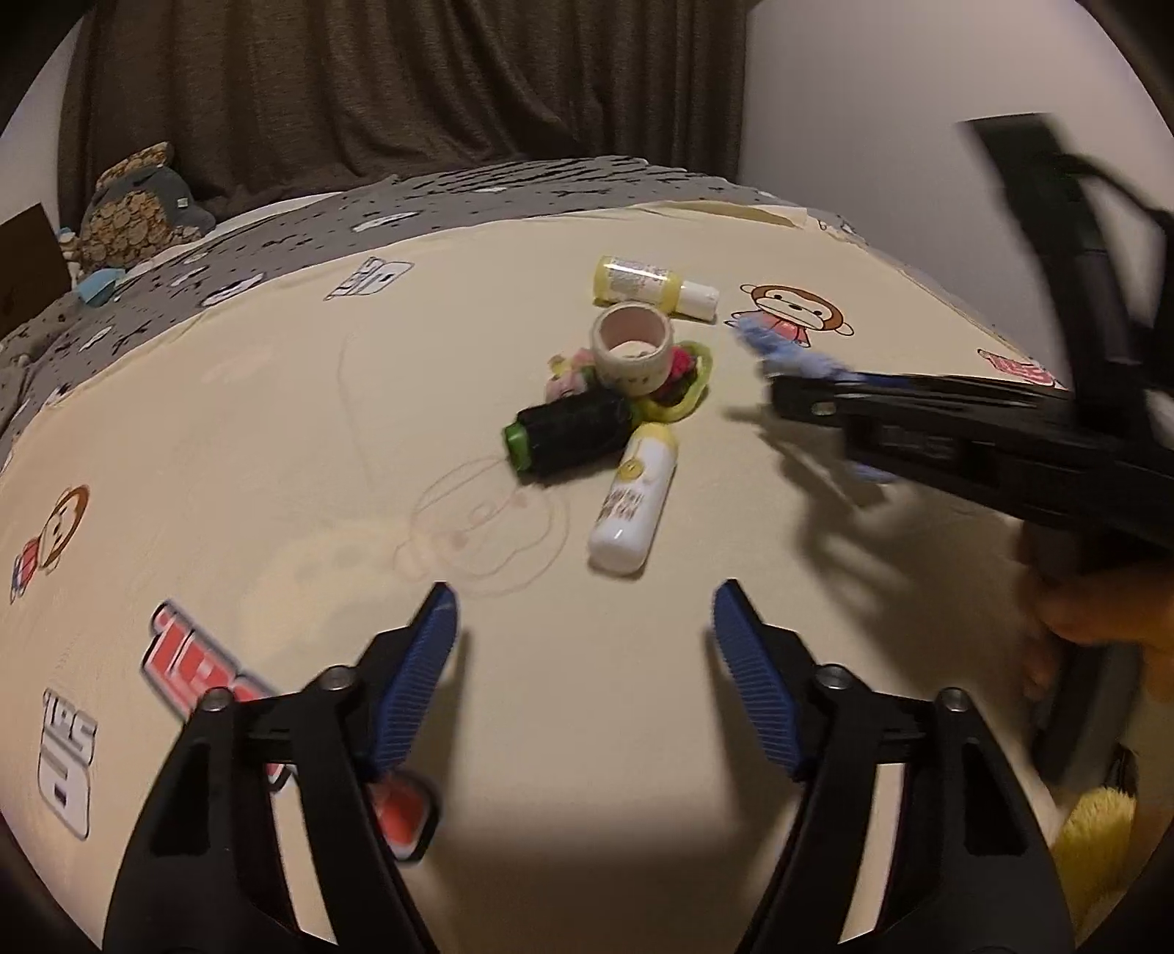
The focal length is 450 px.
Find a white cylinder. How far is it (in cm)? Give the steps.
Pixel: (625, 528)
Opposite edges: (609, 489), (662, 507)
Span in the image = √((662 - 609)² + (507 - 489)²) = 56 px
Physical span ≈ 1.9 cm
Depth = focal length · physical span / span in the image = 450 · 1.9 / 56 = 15.3 cm
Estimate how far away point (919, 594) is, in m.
0.135
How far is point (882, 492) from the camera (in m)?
0.173
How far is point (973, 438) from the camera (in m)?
0.070
